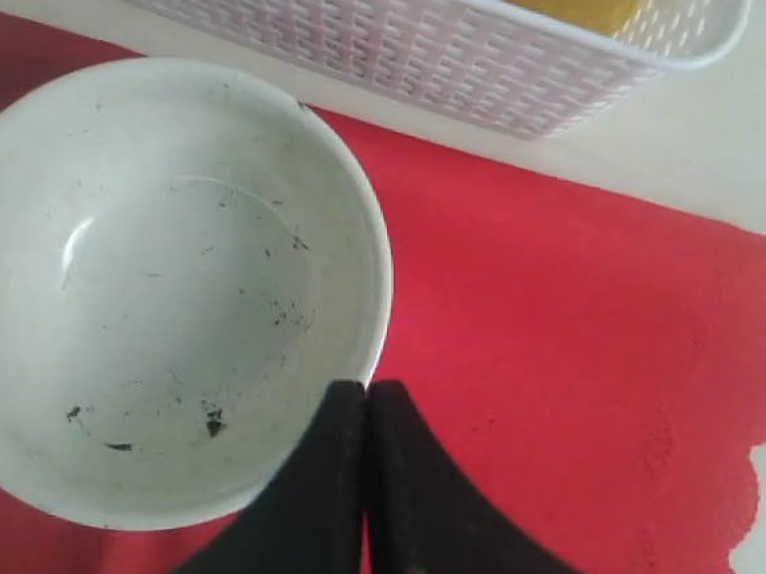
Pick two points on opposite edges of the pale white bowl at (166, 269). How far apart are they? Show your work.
Actual size ~ 12.5 cm
Edge pixels: (165, 60), (165, 526)
Apparent size = 526 - 60 = 466 px
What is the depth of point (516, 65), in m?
0.186
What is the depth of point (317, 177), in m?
0.198
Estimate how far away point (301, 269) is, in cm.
22.2
